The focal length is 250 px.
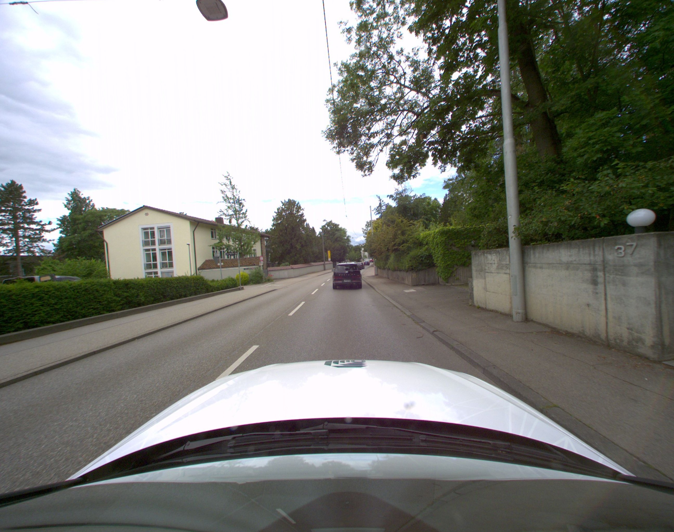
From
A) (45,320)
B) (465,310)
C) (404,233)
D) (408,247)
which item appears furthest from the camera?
(404,233)

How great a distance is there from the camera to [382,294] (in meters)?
12.2

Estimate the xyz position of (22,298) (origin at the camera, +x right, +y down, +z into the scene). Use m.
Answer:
(-8.76, 0.93, 6.91)

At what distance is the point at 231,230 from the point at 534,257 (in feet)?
120

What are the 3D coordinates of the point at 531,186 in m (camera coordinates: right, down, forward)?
(4.81, -1.96, 6.41)

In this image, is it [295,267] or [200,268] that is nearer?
[200,268]

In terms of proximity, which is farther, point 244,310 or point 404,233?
point 404,233

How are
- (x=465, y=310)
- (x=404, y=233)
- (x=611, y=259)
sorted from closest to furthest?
(x=611, y=259) → (x=465, y=310) → (x=404, y=233)

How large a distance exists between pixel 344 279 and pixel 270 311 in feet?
23.6

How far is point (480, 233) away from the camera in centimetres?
739

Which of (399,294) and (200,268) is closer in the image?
(399,294)

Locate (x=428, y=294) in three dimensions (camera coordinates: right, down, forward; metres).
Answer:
(3.60, 1.25, 10.52)

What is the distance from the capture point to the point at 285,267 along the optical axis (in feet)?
121

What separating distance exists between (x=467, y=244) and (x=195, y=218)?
3882cm

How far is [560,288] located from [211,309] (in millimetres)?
10883

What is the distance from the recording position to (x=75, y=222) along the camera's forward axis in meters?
53.3

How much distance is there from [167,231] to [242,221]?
9.75 m

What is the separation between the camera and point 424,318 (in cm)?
661

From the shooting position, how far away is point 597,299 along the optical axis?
3831 mm

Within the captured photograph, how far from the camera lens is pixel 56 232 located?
47.2 meters

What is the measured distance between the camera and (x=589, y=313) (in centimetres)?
399

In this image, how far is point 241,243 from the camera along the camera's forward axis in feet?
122

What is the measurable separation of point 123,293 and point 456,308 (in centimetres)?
1227
